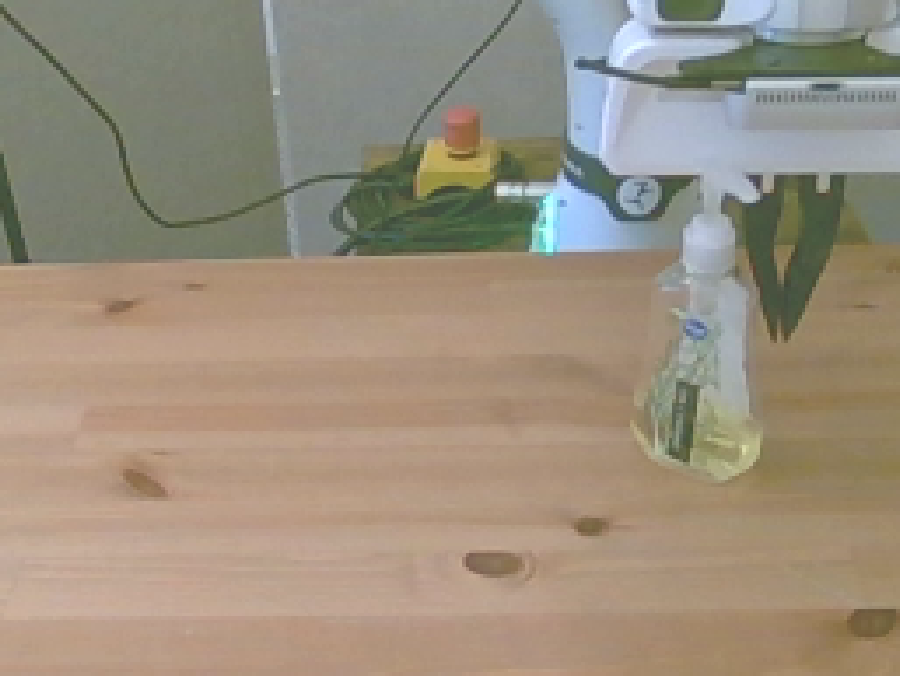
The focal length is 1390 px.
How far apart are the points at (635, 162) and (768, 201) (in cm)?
7.3
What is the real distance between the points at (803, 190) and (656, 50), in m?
0.11
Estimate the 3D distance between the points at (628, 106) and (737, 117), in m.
0.05
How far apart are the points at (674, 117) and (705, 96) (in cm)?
1.8
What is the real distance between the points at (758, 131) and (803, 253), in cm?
7.5
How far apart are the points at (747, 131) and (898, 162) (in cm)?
7.6
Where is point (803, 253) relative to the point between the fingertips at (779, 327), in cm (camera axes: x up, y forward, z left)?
3.7, -3.3, -0.4
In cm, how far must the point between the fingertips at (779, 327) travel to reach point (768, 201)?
7.9
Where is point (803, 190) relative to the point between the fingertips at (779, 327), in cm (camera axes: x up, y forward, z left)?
6.8, -4.9, 0.0
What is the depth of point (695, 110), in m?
0.68
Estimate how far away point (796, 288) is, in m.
0.73
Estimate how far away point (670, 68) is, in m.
0.67
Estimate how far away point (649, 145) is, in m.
0.69
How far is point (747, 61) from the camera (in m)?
0.67
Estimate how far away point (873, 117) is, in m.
0.67
